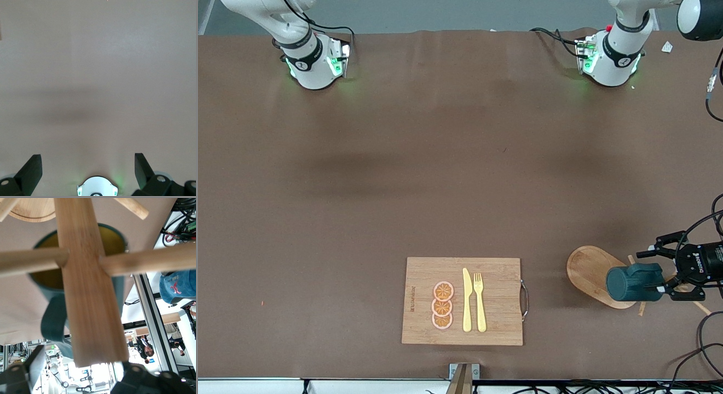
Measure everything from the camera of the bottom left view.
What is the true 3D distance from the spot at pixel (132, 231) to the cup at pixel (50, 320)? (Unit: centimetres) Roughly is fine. About 38 centimetres apart.
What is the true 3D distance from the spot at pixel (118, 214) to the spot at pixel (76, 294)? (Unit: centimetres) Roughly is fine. About 34 centimetres apart.
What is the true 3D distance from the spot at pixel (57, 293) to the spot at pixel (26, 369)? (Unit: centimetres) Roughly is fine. About 6 centimetres apart.
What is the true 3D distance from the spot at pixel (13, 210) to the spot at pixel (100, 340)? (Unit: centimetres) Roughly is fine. About 33 centimetres apart.
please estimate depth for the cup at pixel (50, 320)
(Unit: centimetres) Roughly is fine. 12 centimetres, roughly.
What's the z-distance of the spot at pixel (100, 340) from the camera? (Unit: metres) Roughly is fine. The depth is 0.07 metres.
